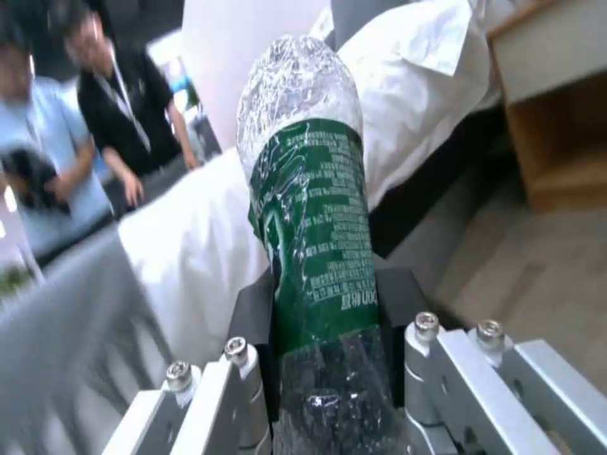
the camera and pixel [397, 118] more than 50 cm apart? yes
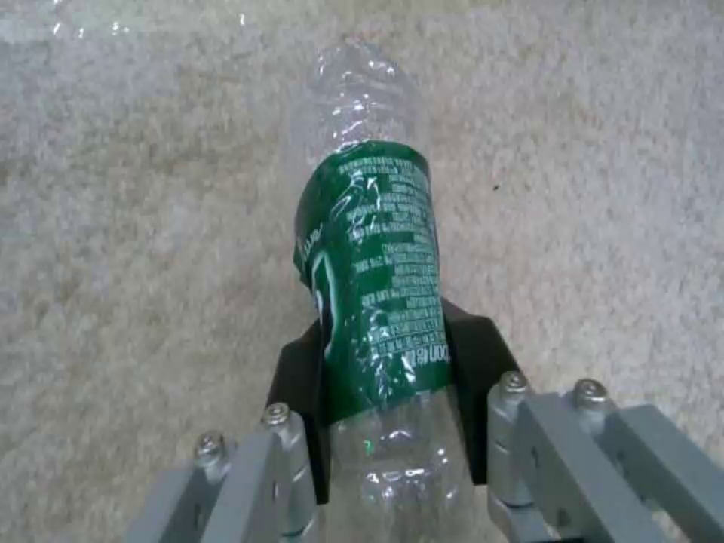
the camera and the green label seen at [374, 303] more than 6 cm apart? yes
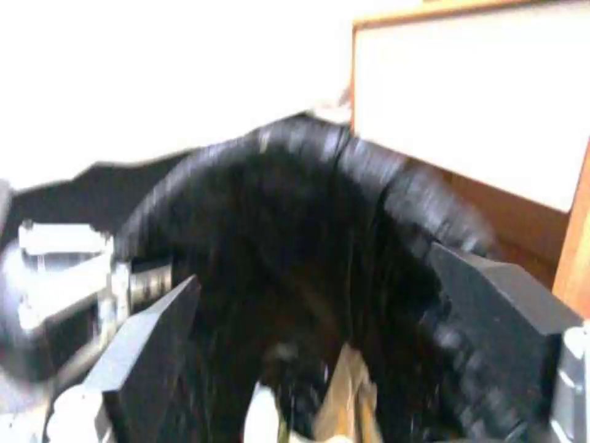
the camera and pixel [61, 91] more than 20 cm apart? yes
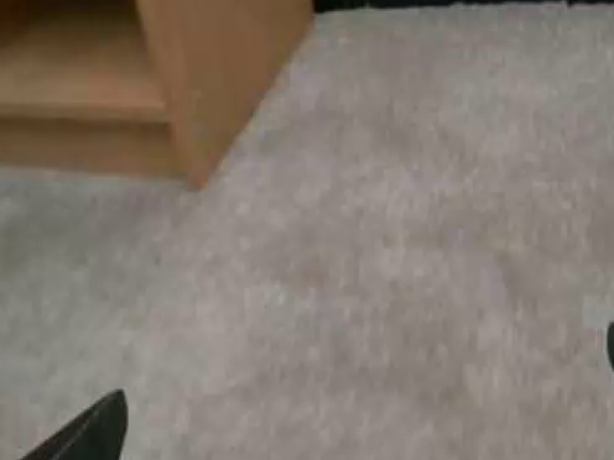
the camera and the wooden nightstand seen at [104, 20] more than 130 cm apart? no
